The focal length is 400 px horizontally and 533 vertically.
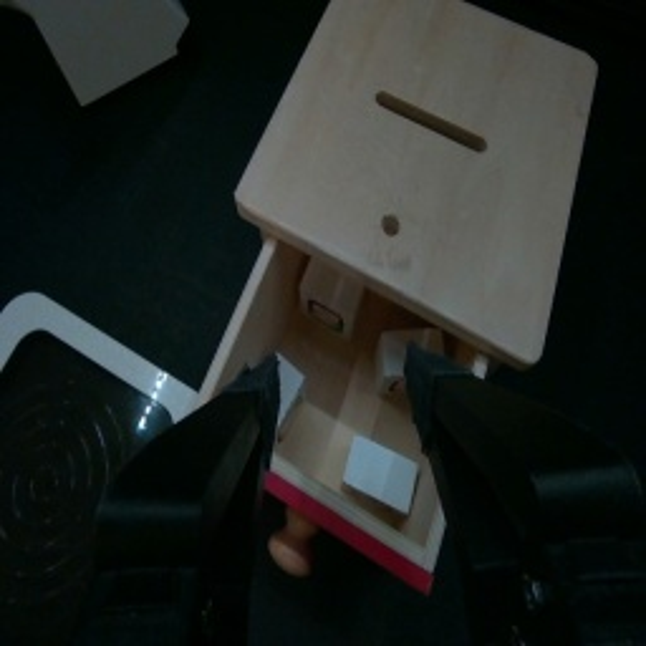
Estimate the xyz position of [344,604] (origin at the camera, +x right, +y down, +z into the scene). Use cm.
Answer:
(1.2, 12.8, 23.7)

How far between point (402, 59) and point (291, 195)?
0.094m

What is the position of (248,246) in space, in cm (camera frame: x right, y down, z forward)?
(-6.2, -4.6, 32.2)

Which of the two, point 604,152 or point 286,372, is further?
point 604,152

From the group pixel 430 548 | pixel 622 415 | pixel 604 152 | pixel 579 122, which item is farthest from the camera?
pixel 604 152

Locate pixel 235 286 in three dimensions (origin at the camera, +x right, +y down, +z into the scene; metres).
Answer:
(-0.070, -0.020, 0.310)

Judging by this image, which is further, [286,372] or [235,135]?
[235,135]

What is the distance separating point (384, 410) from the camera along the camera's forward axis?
27.4 cm

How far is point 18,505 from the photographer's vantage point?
0.763 ft

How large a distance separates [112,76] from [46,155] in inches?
3.14

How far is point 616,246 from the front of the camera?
1.047 ft

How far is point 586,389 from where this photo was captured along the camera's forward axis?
0.281 meters

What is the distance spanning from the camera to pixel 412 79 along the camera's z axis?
221mm

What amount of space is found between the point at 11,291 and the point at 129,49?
19.0 centimetres

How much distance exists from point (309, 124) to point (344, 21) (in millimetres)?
63

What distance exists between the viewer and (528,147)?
207mm

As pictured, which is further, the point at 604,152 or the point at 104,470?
the point at 604,152

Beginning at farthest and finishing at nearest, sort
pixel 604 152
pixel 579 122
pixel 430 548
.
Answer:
pixel 604 152 > pixel 579 122 > pixel 430 548

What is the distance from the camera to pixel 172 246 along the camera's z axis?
322mm

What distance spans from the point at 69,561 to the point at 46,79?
347mm

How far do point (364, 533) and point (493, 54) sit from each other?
0.683ft

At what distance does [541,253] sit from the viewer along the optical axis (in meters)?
0.189

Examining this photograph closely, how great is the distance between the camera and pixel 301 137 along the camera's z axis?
0.209 m
